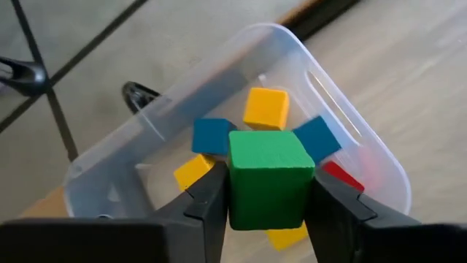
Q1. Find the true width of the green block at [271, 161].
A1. 2.9 cm.

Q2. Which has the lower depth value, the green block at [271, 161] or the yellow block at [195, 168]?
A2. The green block.

